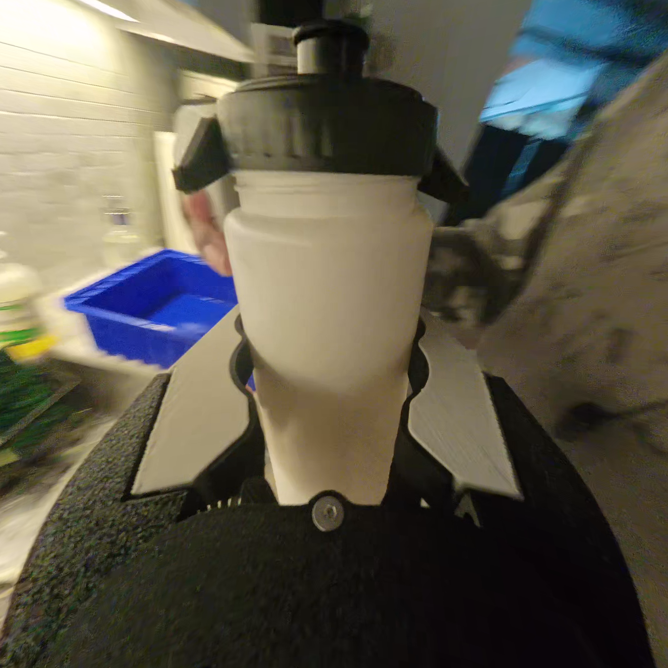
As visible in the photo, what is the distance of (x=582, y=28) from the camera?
2.66 meters

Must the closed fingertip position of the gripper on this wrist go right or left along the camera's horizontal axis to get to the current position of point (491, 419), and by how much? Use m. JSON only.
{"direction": "right", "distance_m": 0.042}

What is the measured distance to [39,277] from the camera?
54.7 centimetres

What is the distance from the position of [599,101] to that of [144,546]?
5.15 meters

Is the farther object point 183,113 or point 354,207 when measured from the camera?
point 183,113

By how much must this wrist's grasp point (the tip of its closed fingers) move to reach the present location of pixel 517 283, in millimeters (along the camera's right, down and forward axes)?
(180, -35, 122)

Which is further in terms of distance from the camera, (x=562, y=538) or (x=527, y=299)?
(x=527, y=299)

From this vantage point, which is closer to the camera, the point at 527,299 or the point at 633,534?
the point at 633,534

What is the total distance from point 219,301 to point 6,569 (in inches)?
20.79

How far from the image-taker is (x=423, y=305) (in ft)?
1.06

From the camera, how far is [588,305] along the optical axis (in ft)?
0.63

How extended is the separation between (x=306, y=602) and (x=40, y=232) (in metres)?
0.77

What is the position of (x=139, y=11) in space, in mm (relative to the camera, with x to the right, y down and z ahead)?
(-360, -597, 519)

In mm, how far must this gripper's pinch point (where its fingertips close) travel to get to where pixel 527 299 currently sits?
186

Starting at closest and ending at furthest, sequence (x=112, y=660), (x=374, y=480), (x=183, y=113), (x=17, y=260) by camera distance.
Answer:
(x=112, y=660) < (x=183, y=113) < (x=374, y=480) < (x=17, y=260)

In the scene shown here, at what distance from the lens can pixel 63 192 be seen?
552mm

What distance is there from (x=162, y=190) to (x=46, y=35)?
36.9cm

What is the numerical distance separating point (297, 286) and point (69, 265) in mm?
775

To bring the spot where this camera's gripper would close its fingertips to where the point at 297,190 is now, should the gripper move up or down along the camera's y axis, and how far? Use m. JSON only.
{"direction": "up", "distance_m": 0.021}

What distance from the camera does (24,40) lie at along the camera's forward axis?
1.435 feet

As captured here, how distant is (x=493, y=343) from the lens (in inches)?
10.61

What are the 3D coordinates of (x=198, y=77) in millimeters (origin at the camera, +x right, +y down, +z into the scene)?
(-344, -651, 710)

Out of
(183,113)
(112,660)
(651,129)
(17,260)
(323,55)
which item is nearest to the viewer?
(112,660)

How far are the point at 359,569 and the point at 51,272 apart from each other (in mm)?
795

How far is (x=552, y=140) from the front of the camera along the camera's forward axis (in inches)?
135.05

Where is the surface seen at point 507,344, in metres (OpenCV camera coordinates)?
(0.154, 0.009, 0.248)

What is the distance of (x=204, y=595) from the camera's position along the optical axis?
1.66 inches
